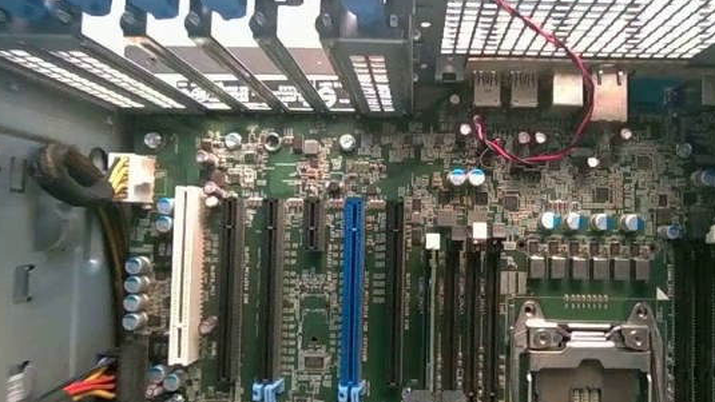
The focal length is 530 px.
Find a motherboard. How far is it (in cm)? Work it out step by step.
Pixel: (345, 265)
Edge pixels: (131, 293), (711, 284)
Size in the image = √((711 − 131)² + (293 − 284)²) = 580 px
Real size ≈ 28.8 cm
Distance from the camera = focal length × real size / size in the image = 530 × 28.8 / 580 = 26.3 cm
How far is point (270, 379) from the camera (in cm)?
25.4
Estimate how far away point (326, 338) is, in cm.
26.4
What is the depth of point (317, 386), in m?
0.263
